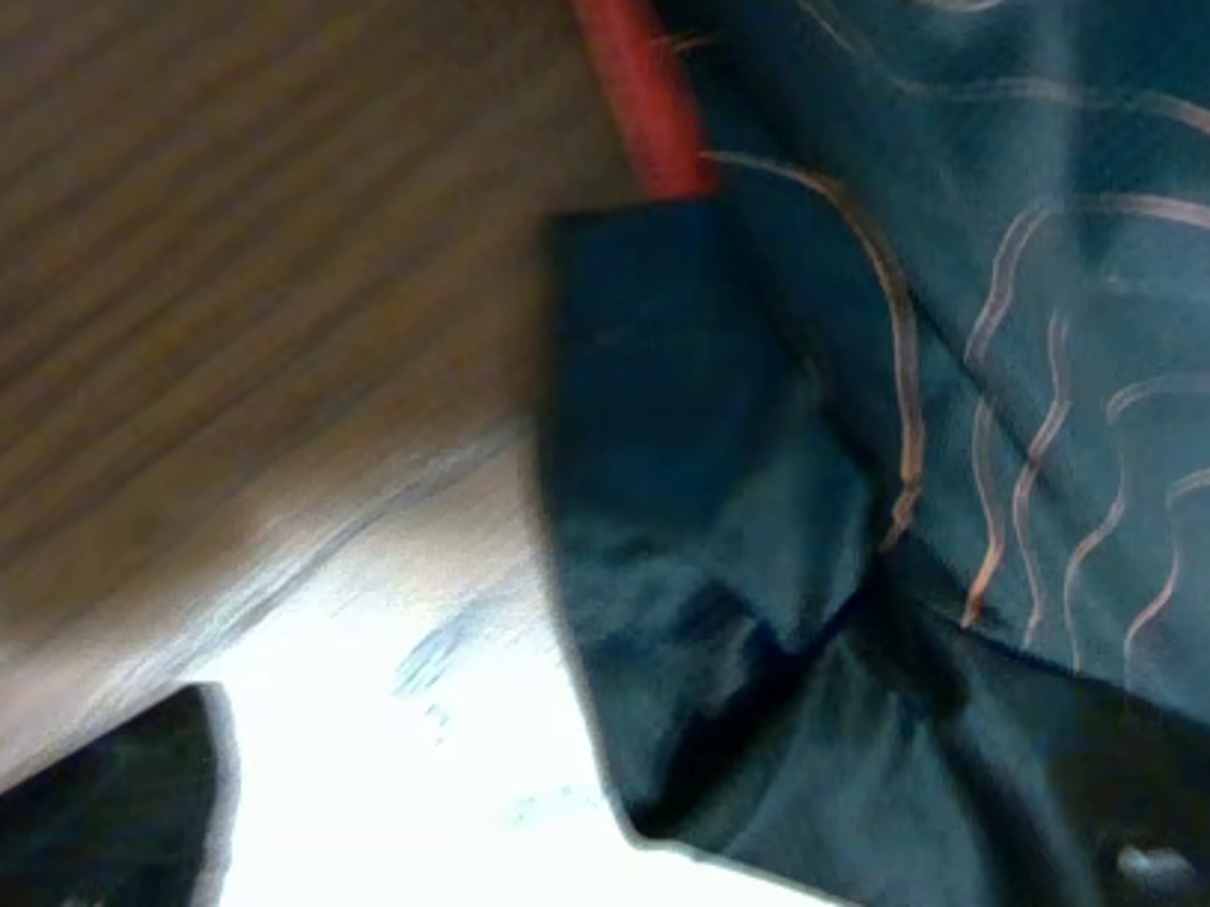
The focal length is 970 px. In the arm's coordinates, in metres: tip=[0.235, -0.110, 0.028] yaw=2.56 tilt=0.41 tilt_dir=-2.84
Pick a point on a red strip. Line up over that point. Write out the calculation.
Red strip: pixel (637, 69)
Where the gripper would land: (561, 625)
Offset right in the picture ≈ 0.009 m
Offset up in the picture ≈ 0.074 m
Picture right, in the arm's axes = (cos(yaw), sin(yaw)) = (cos(2.56), sin(2.56)) = (-0.836, 0.549)
Picture up, in the arm's axes = (-sin(yaw), cos(yaw)) = (-0.549, -0.836)
Move = offset right × picture right + offset up × picture up = 0.009 × (-0.836, 0.549) + 0.074 × (-0.549, -0.836) = (-0.048, -0.057) m
Target = tip + move = (0.235, -0.110) + (-0.048, -0.057) = (0.187, -0.167) m
Length of the move = √((-0.048)² + (-0.057)²) = 0.075 m
Lined up before moving (within 0.02 m)? 0.075 ≥ 0.02, so no
